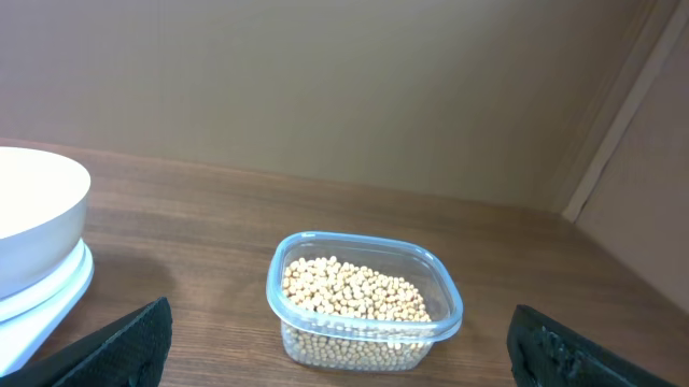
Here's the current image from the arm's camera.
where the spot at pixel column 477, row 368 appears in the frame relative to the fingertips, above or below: below
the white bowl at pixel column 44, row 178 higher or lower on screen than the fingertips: higher
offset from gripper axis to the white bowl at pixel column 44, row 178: left: 278 mm and down: 51 mm
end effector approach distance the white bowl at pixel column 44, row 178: 225 mm
